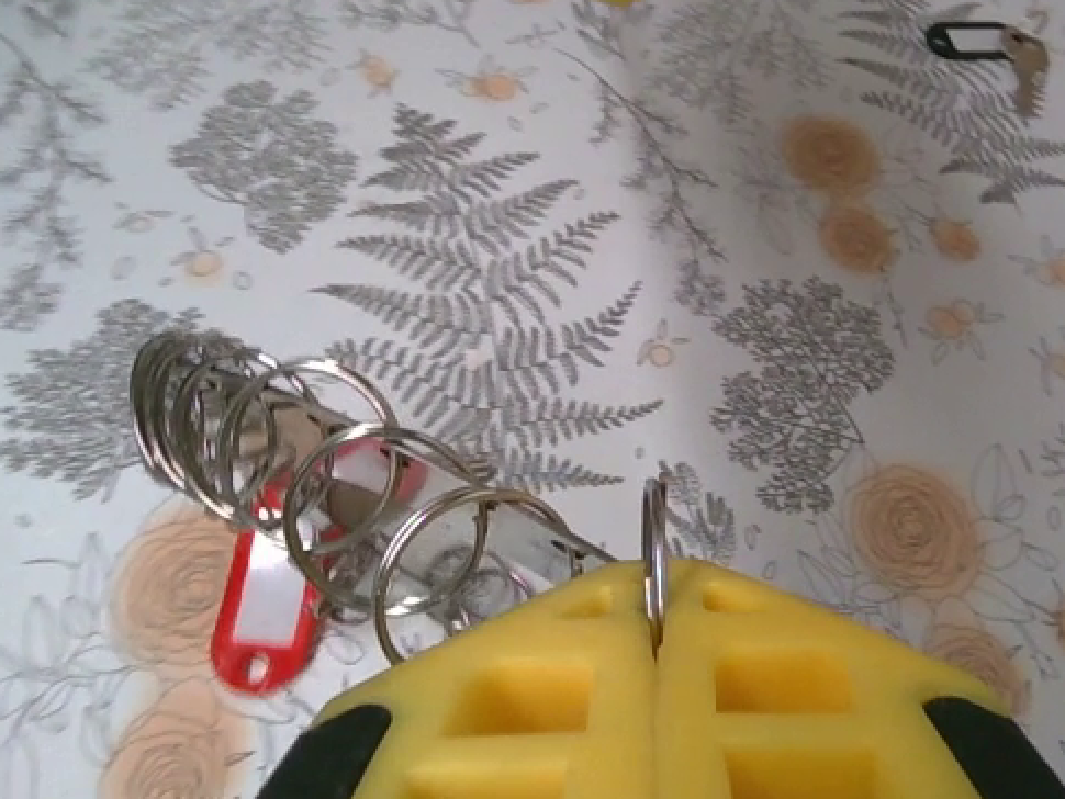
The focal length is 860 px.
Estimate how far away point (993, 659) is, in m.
0.235
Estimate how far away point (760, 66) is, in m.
0.356
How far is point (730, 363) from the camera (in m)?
0.274
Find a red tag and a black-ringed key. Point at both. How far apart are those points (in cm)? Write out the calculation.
Red tag: at (260, 604), depth ≈ 20.7 cm
Black-ringed key: at (989, 44), depth ≈ 39.0 cm
Offset in the image plane ≈ 31.3 cm
Depth offset = 39.0 − 20.7 = 18.3 cm
Distance = √(offset in the image plane² + depth offset²) = √(31.3² + 18.3²) = 36.3 cm
